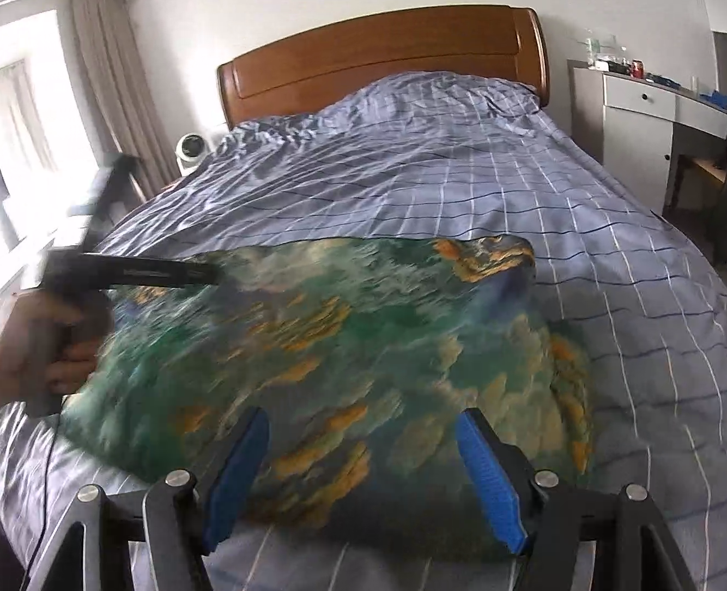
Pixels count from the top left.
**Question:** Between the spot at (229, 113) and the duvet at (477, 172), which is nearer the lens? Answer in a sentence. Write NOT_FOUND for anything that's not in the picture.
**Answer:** In the depth comparison of the duvet at (477, 172) and the spot at (229, 113), the closer one is the duvet at (477, 172).

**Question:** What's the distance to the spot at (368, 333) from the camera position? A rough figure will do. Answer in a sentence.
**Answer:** Relative to the camera, the spot at (368, 333) sits at a depth of 22 centimetres.

